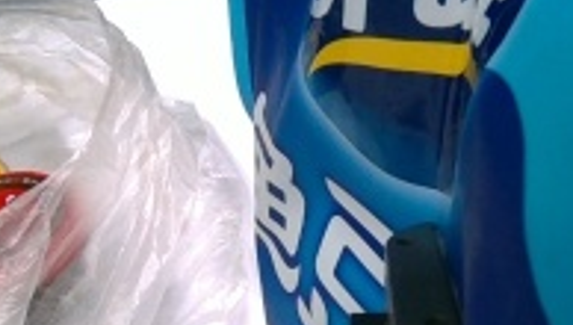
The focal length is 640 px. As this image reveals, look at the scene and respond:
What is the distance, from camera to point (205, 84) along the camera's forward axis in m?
0.505

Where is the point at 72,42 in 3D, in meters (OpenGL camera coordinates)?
(-0.123, 0.069, -0.411)

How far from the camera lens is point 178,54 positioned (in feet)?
1.755

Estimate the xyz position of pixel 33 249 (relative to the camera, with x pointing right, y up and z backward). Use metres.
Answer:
(-0.094, -0.034, -0.259)

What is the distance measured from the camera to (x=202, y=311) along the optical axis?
0.320m

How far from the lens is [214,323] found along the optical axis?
1.049ft

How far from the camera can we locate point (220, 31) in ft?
1.823

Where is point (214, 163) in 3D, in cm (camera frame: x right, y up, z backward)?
(-4.2, -0.2, -40.5)

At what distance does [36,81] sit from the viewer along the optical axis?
0.435m

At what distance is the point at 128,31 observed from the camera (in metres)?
0.564

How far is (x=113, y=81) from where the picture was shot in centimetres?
30.3

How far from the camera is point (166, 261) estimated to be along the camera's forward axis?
0.998 ft
